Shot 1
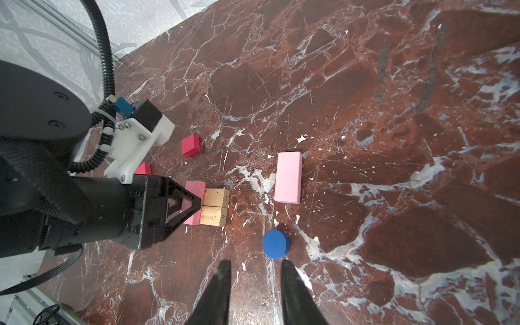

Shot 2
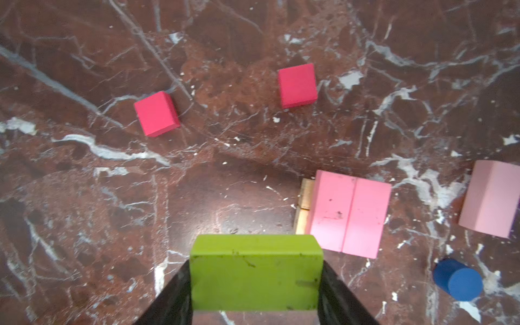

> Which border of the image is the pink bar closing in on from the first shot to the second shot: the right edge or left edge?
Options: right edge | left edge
right edge
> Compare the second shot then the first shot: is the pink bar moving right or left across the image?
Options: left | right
left
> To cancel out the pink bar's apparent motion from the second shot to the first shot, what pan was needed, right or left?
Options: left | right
left
